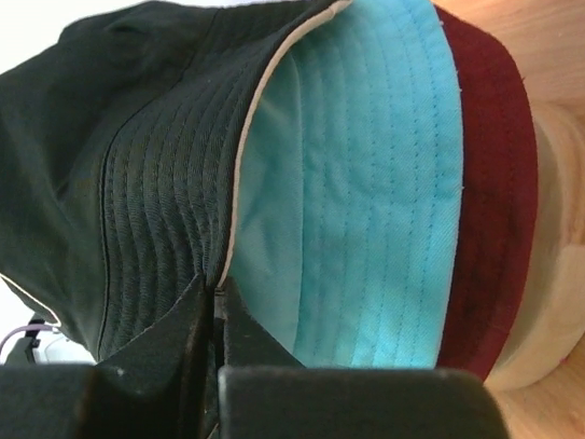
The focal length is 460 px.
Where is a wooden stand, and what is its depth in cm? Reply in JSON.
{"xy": [573, 230], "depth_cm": 18.1}
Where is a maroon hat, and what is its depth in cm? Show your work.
Location: (500, 143)
Opposite edges: (487, 33), (487, 374)
Size in the image = 374 - 33 = 341 px
Actual size ≈ 12.1 cm
Distance = focal length * actual size / size in the image = 460 * 12.1 / 341 = 16.3 cm
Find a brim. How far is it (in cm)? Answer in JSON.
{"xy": [348, 196], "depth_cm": 14.6}
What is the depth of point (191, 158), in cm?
14.1
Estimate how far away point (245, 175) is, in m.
0.154
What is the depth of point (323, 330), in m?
0.151
